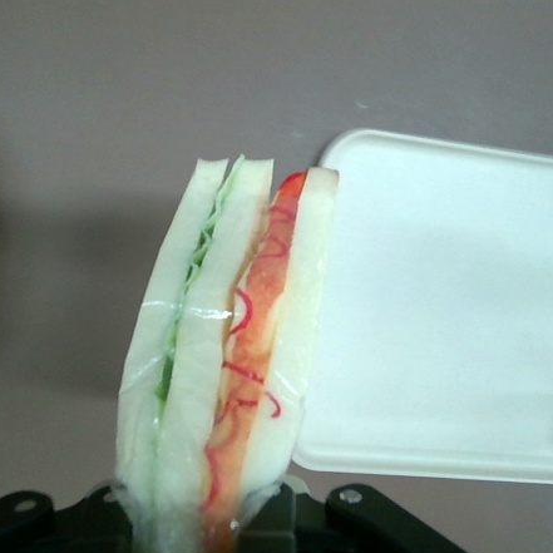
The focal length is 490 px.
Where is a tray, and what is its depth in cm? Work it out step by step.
Location: (500, 289)
Endpoints: (480, 478), (509, 152)
Size in pixels = √((509 − 480)² + (478 − 152)²) = 327 px
Physical size ≈ 27.2 cm
Distance = focal length × physical size / size in pixels = 490 × 27.2 / 327 = 40.8 cm
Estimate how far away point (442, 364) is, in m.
0.392
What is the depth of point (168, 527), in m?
0.101
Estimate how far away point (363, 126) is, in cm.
35.1
